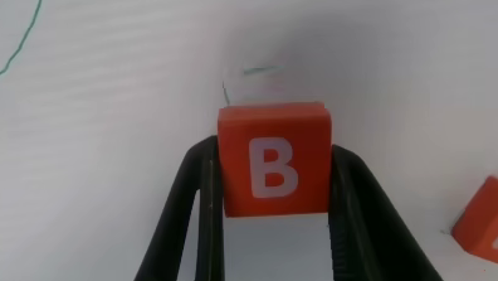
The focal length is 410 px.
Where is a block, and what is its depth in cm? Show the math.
Location: (276, 135)
Opposite edges: (273, 105), (278, 215)
Size in the image = √((278 - 273)² + (215 - 105)²) = 110 px
Real size ≈ 3.0 cm
Distance = focal length · real size / size in the image = 410 · 3.0 / 110 = 11.2 cm
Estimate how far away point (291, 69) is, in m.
0.14
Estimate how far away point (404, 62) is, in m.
0.14
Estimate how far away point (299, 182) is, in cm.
11.1
